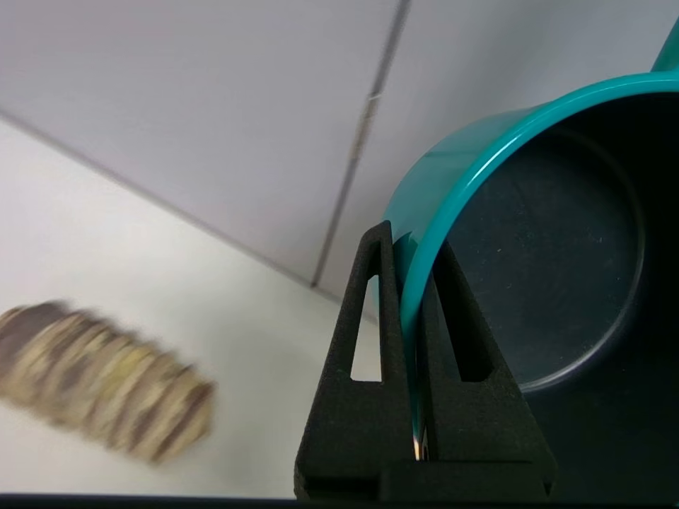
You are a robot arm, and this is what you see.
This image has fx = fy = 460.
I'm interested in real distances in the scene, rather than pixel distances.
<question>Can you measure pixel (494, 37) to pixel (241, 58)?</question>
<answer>That's roughly 0.142 metres.</answer>
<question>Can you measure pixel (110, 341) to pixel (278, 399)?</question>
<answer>That's roughly 0.125 metres.</answer>
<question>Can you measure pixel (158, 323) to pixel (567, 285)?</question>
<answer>That's roughly 0.321 metres.</answer>
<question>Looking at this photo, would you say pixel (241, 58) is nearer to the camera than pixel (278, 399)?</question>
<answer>yes</answer>
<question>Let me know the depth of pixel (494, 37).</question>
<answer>It's 0.195 metres away.</answer>
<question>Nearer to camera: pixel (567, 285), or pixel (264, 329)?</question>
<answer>Going with pixel (567, 285).</answer>
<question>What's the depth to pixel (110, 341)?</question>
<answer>It's roughly 0.312 metres from the lens.</answer>
